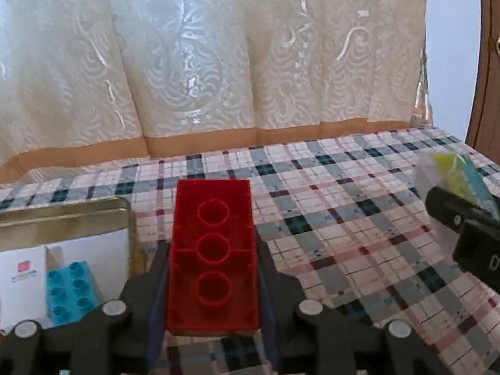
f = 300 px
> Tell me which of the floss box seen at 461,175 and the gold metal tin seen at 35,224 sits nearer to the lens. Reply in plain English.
The floss box seen at 461,175 and the gold metal tin seen at 35,224 differ in depth, and the closer of them is the floss box.
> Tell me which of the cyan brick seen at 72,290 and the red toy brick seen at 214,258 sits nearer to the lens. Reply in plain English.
The cyan brick seen at 72,290 and the red toy brick seen at 214,258 differ in depth, and the closer of them is the red toy brick.
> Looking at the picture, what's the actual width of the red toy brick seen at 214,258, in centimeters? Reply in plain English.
The red toy brick seen at 214,258 has a width of 3.2 cm.
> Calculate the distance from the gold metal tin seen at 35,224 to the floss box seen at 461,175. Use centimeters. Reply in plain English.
The 3D distance between the gold metal tin seen at 35,224 and the floss box seen at 461,175 comes to 33.8 cm.
